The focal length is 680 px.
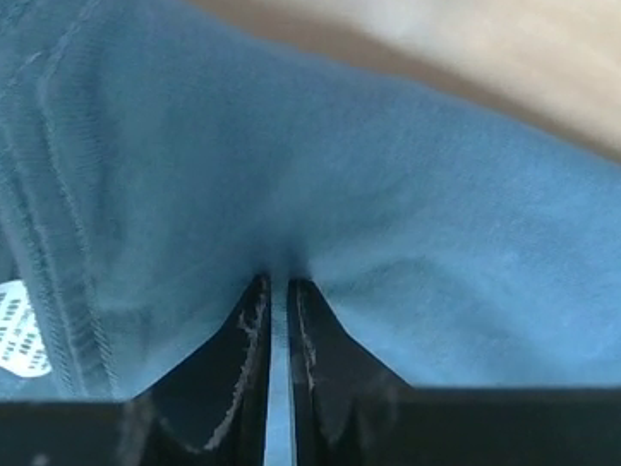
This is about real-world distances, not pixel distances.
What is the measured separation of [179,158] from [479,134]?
0.062 m

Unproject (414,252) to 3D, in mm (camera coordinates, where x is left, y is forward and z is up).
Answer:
(-24, 155, -4)

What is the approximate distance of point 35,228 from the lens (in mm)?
131

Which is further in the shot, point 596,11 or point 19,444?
point 596,11

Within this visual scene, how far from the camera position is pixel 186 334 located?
154mm

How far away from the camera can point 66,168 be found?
12.6 centimetres

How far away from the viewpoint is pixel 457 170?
5.71 inches

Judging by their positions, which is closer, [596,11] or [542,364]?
[596,11]

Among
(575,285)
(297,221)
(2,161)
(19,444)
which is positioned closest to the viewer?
(19,444)

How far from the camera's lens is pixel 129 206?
0.134 metres

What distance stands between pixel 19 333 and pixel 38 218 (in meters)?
0.031

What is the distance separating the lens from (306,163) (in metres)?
0.137

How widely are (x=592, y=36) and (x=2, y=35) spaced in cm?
11.2

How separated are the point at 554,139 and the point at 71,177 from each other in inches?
3.92

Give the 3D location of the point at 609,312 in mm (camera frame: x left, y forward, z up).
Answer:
(-79, 180, -21)

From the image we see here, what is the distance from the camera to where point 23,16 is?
0.111m

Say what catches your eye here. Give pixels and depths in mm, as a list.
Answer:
- shirt [433, 206]: 149 mm
- white neck label [0, 333]: 145 mm

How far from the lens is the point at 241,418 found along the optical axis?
0.075 metres
